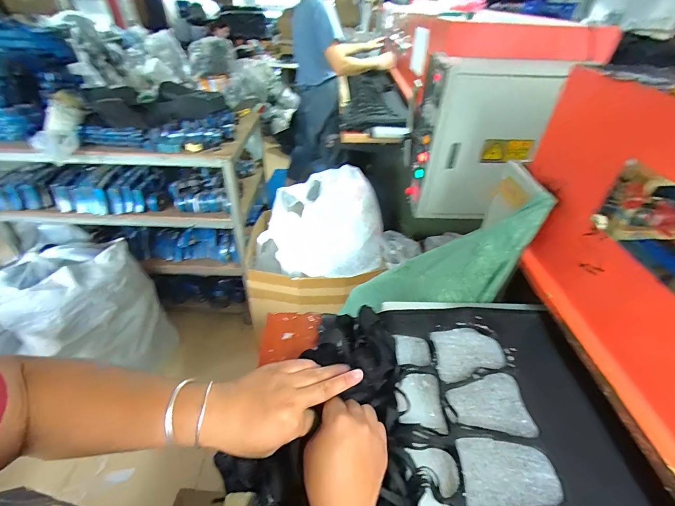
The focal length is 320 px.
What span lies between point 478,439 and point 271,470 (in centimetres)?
28.8

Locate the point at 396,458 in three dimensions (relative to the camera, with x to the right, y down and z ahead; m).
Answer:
(0.072, 0.251, 0.396)

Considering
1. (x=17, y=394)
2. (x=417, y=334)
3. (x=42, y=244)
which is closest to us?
(x=17, y=394)

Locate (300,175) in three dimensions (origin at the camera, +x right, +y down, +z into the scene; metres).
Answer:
(-0.244, -0.517, 2.166)

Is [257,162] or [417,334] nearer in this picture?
[417,334]

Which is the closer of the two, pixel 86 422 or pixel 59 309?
pixel 86 422

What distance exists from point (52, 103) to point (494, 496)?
1518 millimetres

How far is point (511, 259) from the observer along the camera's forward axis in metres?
0.63

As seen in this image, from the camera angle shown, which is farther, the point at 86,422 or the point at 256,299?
the point at 256,299

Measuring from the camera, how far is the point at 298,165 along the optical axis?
2122 millimetres

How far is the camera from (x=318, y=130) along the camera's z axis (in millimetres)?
1824

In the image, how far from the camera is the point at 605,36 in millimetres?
1001

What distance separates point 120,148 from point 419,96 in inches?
43.52

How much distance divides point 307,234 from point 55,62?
108.2 centimetres

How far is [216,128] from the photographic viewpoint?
1.28 meters

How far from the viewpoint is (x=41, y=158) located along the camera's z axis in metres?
1.10

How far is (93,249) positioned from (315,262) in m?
0.92

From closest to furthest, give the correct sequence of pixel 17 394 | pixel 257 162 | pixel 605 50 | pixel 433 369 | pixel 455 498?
pixel 17 394
pixel 455 498
pixel 433 369
pixel 605 50
pixel 257 162

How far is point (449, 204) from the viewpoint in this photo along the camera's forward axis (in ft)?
3.81

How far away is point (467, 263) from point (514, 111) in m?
0.56

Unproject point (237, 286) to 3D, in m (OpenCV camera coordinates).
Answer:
(-0.529, 0.176, 1.712)

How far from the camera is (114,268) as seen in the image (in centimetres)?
134.5

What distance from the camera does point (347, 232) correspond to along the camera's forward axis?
1.39 m
